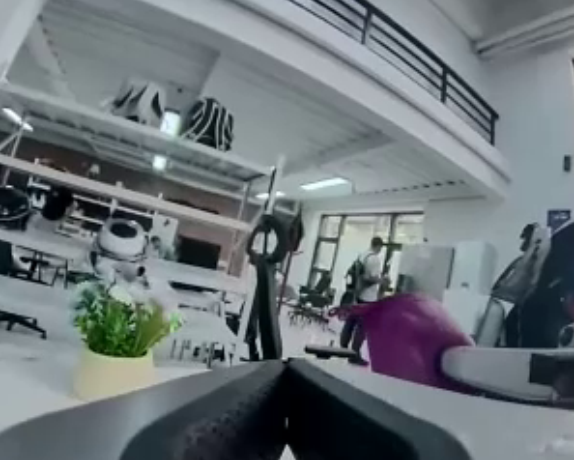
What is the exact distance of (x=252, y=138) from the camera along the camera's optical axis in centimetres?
393.2

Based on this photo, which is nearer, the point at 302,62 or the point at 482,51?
the point at 302,62

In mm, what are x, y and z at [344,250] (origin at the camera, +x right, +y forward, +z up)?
(1052, 5251, -375)

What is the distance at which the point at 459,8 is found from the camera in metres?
3.196

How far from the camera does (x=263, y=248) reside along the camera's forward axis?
998 mm

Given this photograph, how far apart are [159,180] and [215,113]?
3865mm

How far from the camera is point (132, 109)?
164.2 centimetres

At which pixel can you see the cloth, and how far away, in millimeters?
[401, 337], 201 millimeters

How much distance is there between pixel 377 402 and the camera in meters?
0.075

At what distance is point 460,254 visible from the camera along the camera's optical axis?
344.9 centimetres

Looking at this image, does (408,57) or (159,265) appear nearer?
(159,265)

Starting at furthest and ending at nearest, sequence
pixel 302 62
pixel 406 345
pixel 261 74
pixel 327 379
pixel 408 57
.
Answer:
pixel 408 57
pixel 261 74
pixel 302 62
pixel 406 345
pixel 327 379

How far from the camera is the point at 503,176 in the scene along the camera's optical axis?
129.55 inches

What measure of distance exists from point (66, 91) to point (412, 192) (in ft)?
17.371

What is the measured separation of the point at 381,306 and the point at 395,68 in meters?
2.719

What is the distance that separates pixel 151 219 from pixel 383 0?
5.416 m

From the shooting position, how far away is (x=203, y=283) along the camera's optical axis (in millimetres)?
1964

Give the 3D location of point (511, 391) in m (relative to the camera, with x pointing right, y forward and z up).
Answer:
(0.139, 0.145, -0.103)
